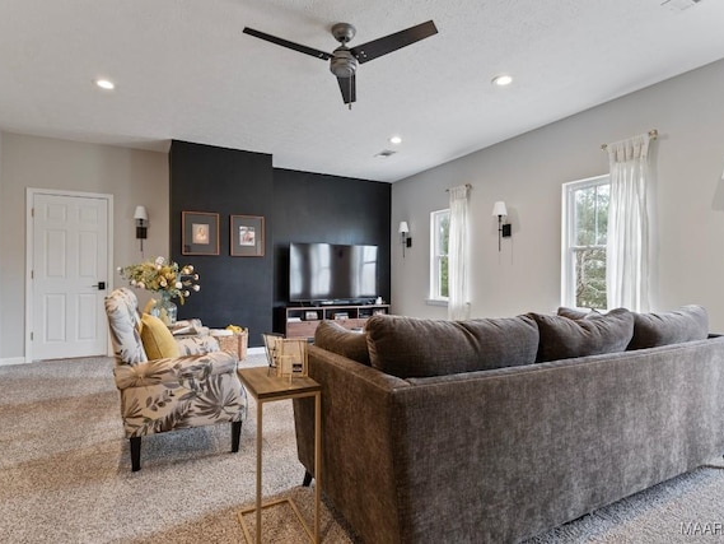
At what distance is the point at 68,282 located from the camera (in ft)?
16.1

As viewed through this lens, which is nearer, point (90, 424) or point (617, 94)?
point (90, 424)

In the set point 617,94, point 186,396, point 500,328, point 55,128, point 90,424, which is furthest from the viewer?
point 55,128

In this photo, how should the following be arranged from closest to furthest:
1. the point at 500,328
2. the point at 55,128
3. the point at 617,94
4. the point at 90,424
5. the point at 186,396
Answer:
the point at 500,328 → the point at 186,396 → the point at 90,424 → the point at 617,94 → the point at 55,128

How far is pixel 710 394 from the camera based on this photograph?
2106 millimetres

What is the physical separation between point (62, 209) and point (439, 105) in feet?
14.9

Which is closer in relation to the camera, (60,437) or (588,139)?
(60,437)

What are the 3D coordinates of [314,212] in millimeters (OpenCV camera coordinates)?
(-753, -953, 6484)

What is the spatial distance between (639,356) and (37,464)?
320 centimetres

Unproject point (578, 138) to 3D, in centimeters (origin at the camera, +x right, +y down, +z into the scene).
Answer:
(213, -132, 406)

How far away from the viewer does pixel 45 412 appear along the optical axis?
311 cm

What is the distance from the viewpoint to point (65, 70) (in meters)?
3.15

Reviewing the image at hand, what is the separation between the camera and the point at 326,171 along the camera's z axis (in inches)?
251

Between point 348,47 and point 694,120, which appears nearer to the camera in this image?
point 348,47

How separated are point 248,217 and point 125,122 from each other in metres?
1.66

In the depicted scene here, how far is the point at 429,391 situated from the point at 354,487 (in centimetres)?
54

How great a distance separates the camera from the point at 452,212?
18.2 ft

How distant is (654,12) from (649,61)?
701 mm

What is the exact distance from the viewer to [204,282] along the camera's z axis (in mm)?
4986

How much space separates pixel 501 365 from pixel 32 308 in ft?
17.9

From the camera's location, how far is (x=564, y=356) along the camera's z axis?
5.68 feet

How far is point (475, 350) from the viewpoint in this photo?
5.02 feet

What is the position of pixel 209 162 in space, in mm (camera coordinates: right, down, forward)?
(-1880, -1346, 4980)
